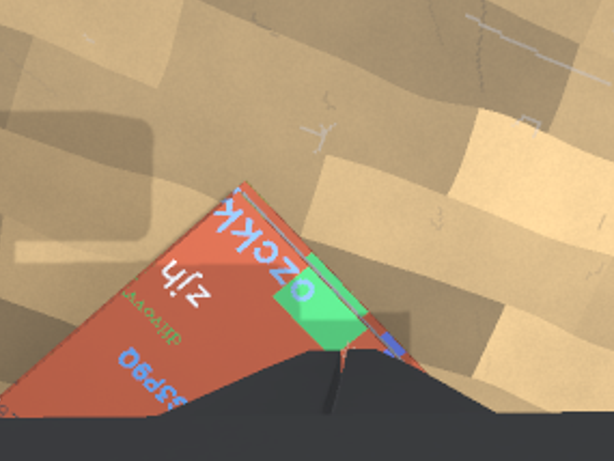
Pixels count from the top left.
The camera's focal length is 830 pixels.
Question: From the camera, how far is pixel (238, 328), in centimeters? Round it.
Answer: 19 centimetres.

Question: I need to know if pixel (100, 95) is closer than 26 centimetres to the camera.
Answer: Yep.

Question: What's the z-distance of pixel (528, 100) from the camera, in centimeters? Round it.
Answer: 18 centimetres.

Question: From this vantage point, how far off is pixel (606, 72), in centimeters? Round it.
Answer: 18 centimetres.

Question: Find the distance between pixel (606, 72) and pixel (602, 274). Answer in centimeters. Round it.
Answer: 5 centimetres.

